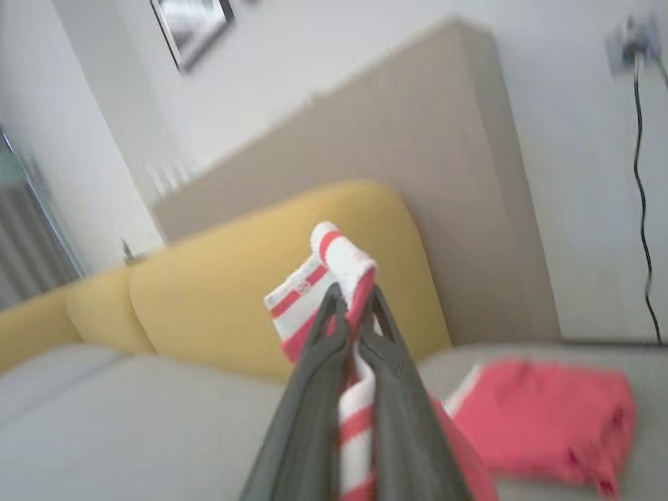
Looking at the surface at (60,377) and the surface at (140,143), the camera sits closer to the surface at (60,377).
Looking at the surface at (21,161) and the surface at (661,181), the camera sits closer to the surface at (661,181).
The distance between the lens and the surface at (1,469) is 65.0 cm.
In camera coordinates, the surface at (394,291) has a depth of 65.2 cm.
The straight-line distance between the surface at (140,143) and the surface at (1,469) is 135.0 cm.
Relative to the camera, the surface at (460,193) sits at a depth of 69.5 cm.
The direct distance between the surface at (21,161) and the surface at (460,193) works out to 302.2 cm.
As the crow flies, the surface at (661,181) to the surface at (60,377) is 180.9 cm.
